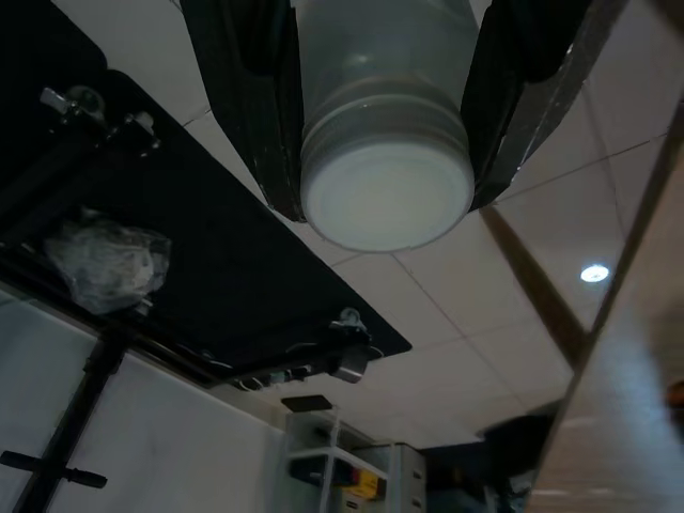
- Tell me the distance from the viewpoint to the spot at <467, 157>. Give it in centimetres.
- 7.3 cm.
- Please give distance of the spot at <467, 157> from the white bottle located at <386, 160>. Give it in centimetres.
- 1.5 cm.
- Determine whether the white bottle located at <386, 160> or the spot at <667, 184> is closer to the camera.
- The white bottle located at <386, 160>.
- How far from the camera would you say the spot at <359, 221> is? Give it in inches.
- 3.3 in.
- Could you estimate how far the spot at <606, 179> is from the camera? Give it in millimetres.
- 904 mm.
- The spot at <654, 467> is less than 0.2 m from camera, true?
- No.
